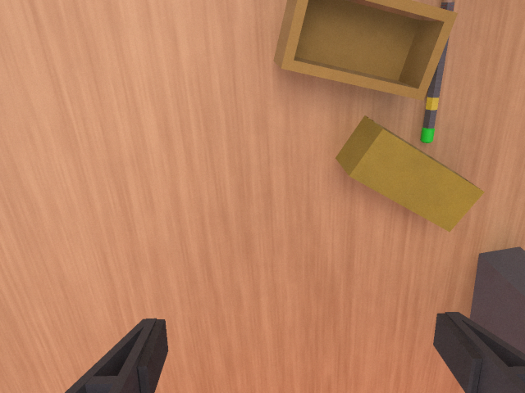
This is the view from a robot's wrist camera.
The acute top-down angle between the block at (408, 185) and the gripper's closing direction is 32 degrees.
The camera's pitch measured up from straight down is 26 degrees.
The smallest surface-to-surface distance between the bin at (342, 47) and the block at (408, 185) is 0.8 inches.
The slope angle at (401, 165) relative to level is 0 degrees.
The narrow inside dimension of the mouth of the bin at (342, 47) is 1.4 inches.
